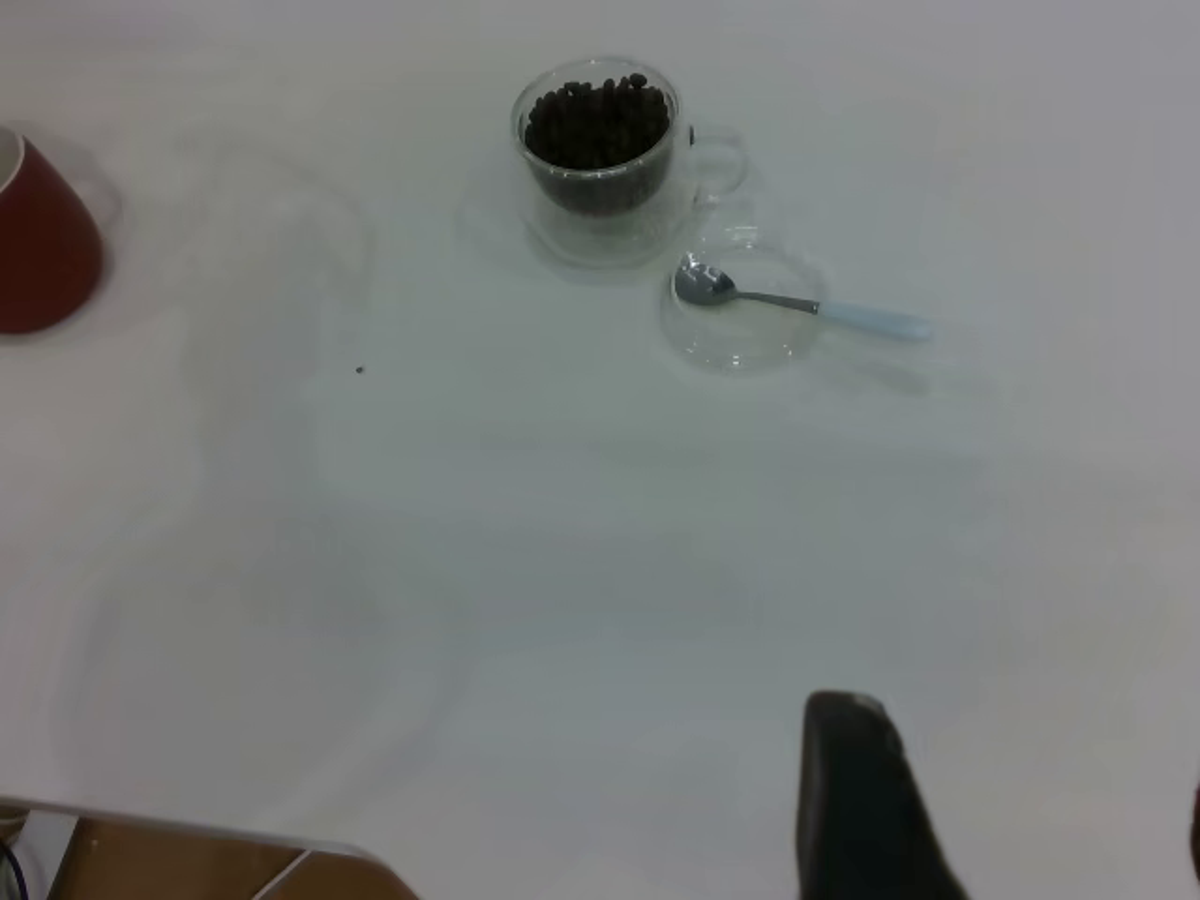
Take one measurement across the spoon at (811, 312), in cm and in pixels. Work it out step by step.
True size ~ 13.0 cm
Edges: (673, 275), (916, 341)
Apparent size = sqrt((916 - 673)**2 + (341 - 275)**2) = 252 px
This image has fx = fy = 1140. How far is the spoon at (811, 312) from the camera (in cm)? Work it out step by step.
Depth = focal length * true size / apparent size = 1140 * 13.0 / 252 = 58.8 cm
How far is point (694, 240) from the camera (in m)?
0.625
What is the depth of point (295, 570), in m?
0.542
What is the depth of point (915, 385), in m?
0.562
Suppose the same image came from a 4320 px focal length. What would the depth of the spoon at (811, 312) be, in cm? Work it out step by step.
Depth = focal length * true size / apparent size = 4320 * 13.0 / 252 = 222.9 cm
